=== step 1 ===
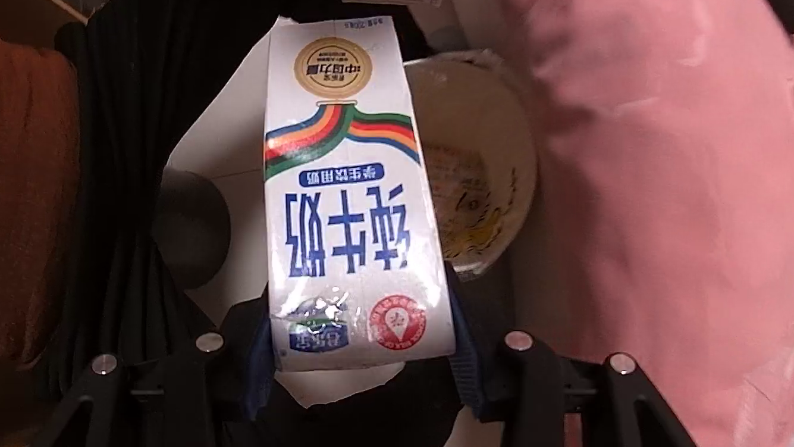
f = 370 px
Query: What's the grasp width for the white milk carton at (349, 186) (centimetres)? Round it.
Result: Around 5 cm.
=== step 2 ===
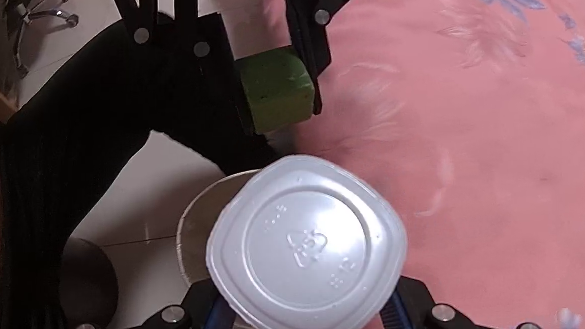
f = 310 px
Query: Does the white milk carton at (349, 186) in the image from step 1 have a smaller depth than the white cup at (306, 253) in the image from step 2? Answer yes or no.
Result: No.
